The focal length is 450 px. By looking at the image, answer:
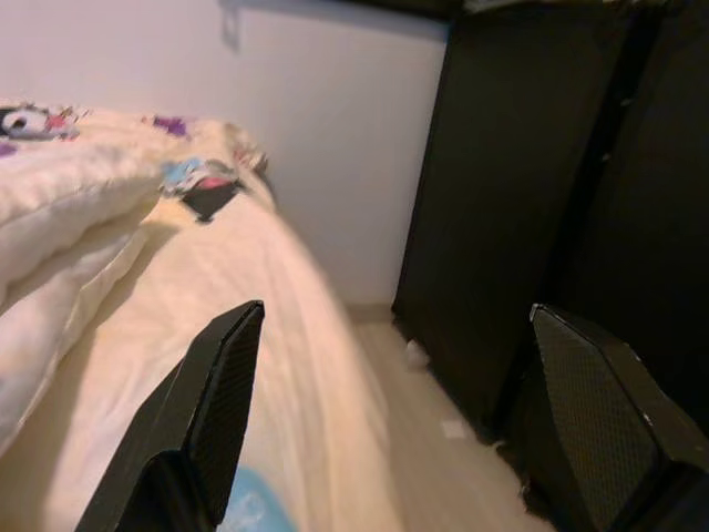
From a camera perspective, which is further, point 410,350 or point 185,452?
point 410,350

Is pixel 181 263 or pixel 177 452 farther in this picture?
pixel 181 263

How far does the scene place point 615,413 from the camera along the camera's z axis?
76 mm

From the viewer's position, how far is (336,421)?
0.274 metres

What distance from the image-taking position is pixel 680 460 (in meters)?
0.064

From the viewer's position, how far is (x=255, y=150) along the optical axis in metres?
0.926

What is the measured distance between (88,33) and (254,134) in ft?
1.105

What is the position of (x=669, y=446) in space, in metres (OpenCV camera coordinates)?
(0.046, 0.028, 0.065)

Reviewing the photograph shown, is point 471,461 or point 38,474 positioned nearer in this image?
point 38,474

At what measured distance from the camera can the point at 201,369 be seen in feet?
0.259

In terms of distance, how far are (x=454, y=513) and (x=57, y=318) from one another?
2.502 feet

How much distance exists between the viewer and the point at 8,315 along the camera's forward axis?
0.208m

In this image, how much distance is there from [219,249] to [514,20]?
708 mm

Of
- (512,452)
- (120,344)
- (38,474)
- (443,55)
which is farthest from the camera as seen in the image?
(443,55)

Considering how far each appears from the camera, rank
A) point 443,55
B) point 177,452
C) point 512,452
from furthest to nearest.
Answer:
point 443,55
point 512,452
point 177,452

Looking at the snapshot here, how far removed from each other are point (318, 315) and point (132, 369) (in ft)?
0.454

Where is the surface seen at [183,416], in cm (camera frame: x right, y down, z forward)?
(-2.7, 2.5, 7.0)

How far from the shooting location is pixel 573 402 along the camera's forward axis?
0.294ft

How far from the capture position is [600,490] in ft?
0.257

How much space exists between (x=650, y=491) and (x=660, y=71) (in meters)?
0.678

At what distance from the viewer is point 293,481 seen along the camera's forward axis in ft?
0.759

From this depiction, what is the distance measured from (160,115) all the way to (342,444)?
0.822 meters

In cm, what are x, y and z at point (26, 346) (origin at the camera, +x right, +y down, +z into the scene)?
(-15.2, 4.1, 20.6)
